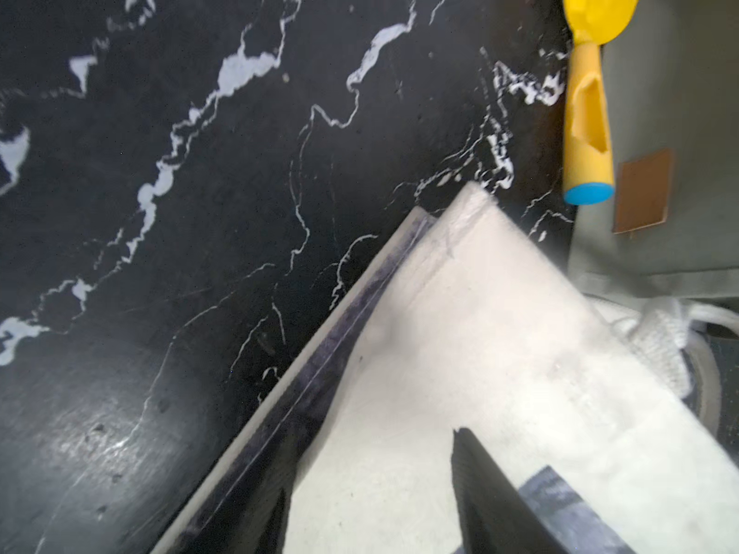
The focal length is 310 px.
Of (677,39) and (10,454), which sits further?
(677,39)

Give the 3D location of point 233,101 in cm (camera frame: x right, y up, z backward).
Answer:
(-5.5, 6.7, -12.6)

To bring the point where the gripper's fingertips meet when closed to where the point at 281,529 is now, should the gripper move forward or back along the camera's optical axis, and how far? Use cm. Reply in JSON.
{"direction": "back", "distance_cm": 2.1}

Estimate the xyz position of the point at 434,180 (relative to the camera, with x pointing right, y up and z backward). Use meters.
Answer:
(0.035, 0.049, -0.165)

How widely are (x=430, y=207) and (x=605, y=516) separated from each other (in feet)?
0.478

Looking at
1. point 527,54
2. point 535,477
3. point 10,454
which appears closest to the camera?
point 10,454

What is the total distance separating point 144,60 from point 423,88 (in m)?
0.122

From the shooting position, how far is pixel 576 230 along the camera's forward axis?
0.211m

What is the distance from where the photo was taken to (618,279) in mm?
199

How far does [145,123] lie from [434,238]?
0.373 ft

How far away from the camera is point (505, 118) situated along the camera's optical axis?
186mm

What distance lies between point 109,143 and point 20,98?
0.025 meters

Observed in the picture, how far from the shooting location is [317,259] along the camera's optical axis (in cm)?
14.1

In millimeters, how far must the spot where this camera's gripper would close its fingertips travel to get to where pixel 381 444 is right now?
36

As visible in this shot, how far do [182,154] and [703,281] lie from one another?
26.4 cm

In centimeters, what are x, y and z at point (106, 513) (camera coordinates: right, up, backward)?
(-9.2, -7.8, -11.2)

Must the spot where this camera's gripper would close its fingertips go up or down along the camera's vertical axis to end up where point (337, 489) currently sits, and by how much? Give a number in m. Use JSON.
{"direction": "down", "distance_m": 0.033}

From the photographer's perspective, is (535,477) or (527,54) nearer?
(535,477)

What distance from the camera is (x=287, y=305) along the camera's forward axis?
0.136m

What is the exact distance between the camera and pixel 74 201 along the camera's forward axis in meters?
0.107

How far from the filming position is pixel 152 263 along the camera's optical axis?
0.382ft

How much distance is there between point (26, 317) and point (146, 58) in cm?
9.3

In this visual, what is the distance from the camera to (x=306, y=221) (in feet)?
0.455

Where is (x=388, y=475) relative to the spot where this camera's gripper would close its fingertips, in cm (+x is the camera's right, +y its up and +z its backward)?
(0.6, -2.9, -3.4)

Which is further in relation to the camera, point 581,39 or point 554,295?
point 581,39

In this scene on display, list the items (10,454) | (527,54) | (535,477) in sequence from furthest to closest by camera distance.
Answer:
(527,54)
(535,477)
(10,454)

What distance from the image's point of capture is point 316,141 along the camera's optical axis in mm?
139
